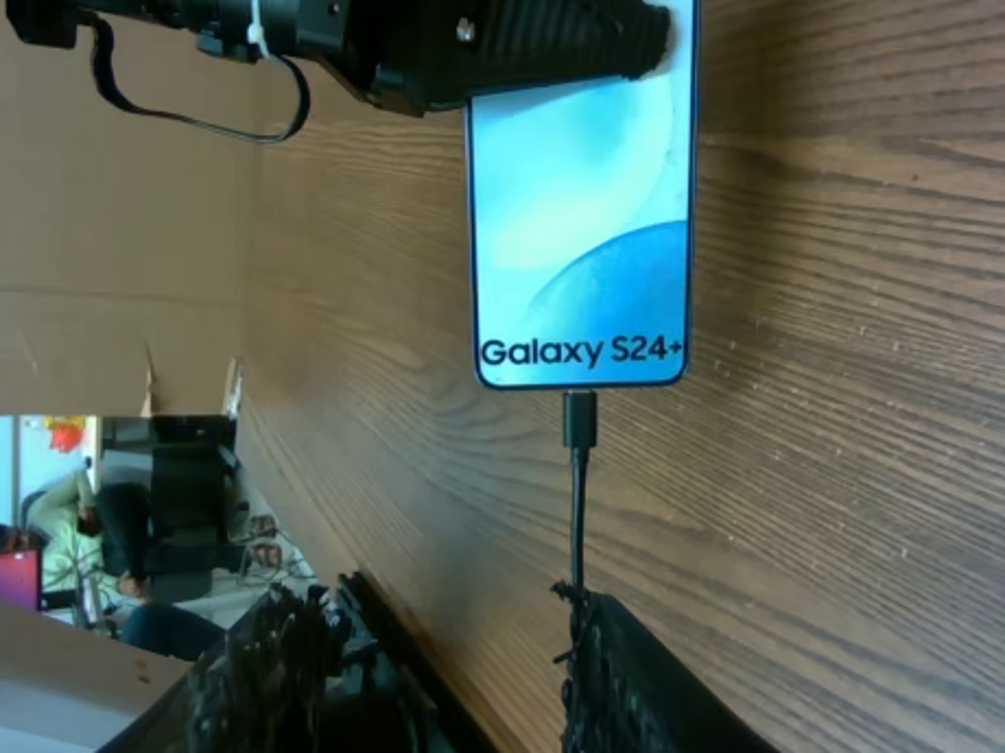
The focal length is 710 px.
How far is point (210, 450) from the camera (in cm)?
294.8
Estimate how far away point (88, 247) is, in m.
0.782
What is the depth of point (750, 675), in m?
0.283
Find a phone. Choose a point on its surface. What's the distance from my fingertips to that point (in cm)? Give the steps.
Where the fingertips would meet: at (453, 627), depth ≈ 9.5 cm
Phone: at (580, 149), depth ≈ 22.9 cm
Forward = object depth - fingertip depth = 22.9 - 9.5 = 13.4 cm
Right of the fingertips ≈ 4.1 cm
Down from the fingertips ≈ -10.6 cm
Straight-line distance = sqrt(forward^2 + right^2 + down^2) = sqrt(13.4^2 + 4.1^2 + (-10.6)^2) = 17.6 cm
